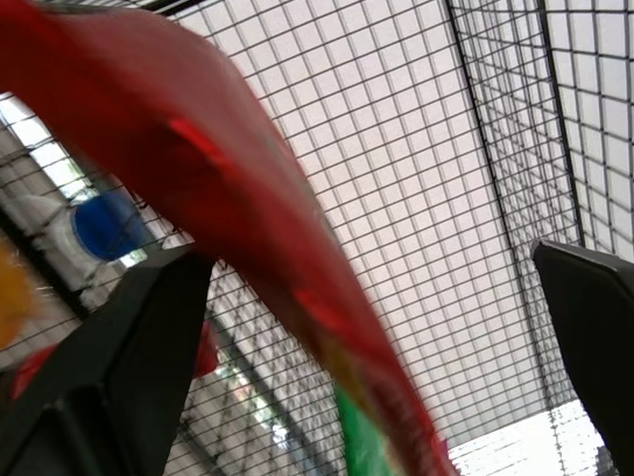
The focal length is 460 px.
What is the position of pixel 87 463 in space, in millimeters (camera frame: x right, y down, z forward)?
(-31, 31, 64)

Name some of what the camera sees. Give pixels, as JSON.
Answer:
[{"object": "red bag", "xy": [198, 173]}]

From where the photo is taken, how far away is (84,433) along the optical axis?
0.064 meters

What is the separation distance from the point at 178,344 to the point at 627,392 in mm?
76

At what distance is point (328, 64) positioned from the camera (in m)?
0.636

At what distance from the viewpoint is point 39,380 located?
63mm

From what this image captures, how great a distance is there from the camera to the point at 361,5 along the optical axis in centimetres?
57.5

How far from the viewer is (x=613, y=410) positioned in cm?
7.6

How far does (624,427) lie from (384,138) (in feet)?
2.102

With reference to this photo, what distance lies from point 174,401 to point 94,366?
0.020 metres

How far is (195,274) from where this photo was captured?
0.292ft

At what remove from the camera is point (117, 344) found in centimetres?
6.6

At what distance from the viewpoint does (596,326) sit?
3.14 inches

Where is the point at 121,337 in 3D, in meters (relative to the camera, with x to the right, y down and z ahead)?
(-0.028, 0.014, 0.067)
